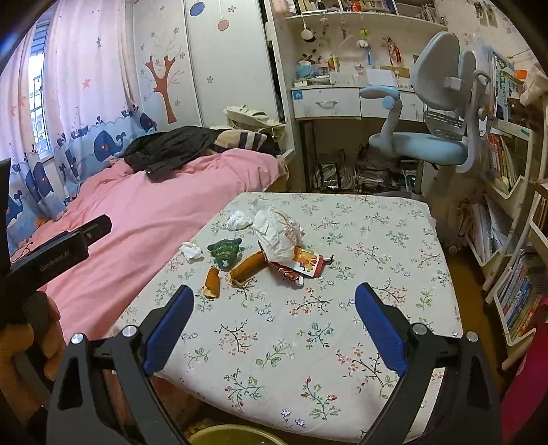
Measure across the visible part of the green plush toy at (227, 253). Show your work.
Actual span ~ 5.1 cm
Endpoints: (214, 259), (241, 248)
Span in pixels = sqrt((241 - 214)**2 + (259 - 248)**2) = 29 px
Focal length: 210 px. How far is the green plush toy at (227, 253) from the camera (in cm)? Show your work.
Distance = focal length * actual span / span in pixels = 210 * 5.1 / 29 = 36.9 cm
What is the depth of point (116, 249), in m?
0.347
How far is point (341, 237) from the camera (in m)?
0.379
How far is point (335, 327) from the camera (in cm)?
22.6
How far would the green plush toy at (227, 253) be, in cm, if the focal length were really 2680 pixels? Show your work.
Distance = focal length * actual span / span in pixels = 2680 * 5.1 / 29 = 471.3 cm
